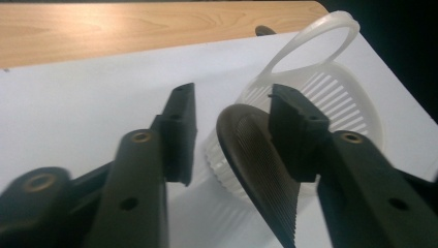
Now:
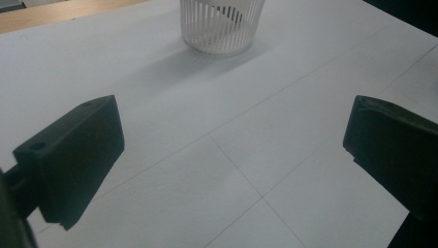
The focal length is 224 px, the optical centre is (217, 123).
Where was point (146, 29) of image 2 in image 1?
[144, 120]
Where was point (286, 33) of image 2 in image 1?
hidden
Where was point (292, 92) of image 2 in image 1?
out of view
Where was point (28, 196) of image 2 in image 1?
on the gripper
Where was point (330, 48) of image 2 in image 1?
hidden
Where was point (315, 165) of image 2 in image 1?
out of view
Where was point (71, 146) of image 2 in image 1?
on the gripper
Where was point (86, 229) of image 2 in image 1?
out of view
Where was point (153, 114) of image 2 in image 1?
out of view
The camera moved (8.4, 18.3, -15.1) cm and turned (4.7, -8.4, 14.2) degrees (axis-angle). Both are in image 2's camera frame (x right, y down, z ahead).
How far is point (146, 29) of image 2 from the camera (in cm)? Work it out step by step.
Match in image 1: (144, 120)
Lens distortion: small
Corrected for the turn = (144, 120) rotated by (-4.7, 8.4, -14.2) degrees = (182, 152)
Disparity in y = 152 - 29 = 123 px
Pixels from centre = 152 - 123 = 29 px
Depth = (focal length · move down - pixels from centre · move ahead) / disparity = (224 · 18.3 - 29 · (-15.1)) / 123 = (4099.2 - (-437.9)) / 123 = 4537.1 / 123 = 36.9 cm
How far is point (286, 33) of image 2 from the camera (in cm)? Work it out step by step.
Match in image 1: hidden, so can't triangulate
Estimated depth ≈ 41.2 cm
